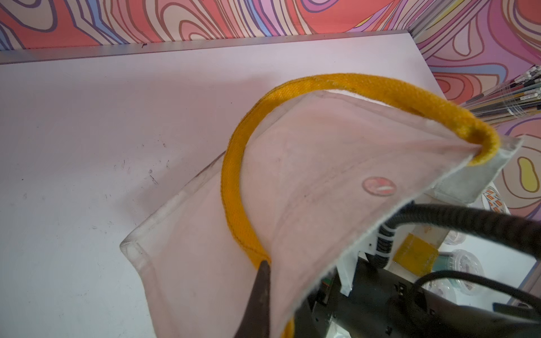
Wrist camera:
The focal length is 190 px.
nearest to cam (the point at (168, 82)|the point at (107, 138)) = the point at (107, 138)
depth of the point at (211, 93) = 35.5 centimetres
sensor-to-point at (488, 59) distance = 54.0 centimetres
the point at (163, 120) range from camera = 31.5 centimetres
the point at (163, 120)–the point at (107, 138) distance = 7.9 centimetres
